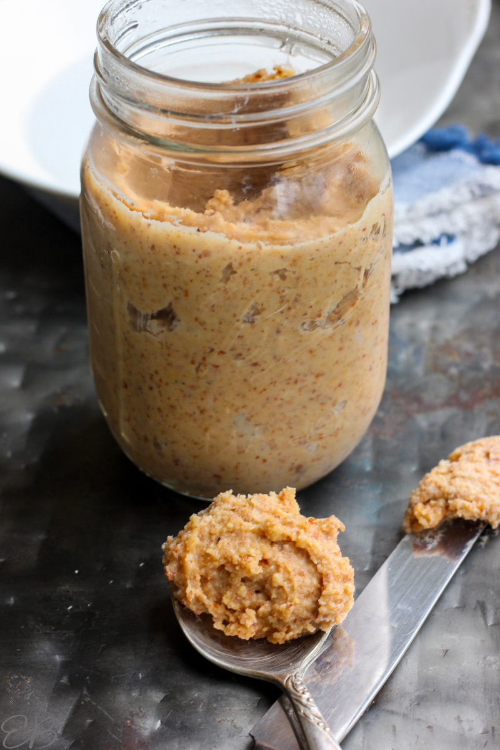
The camera is separated from the creamy almond butter at (237, 317) by 0.288 meters.
The estimated width of the creamy almond butter at (237, 317) is 0.077 meters.
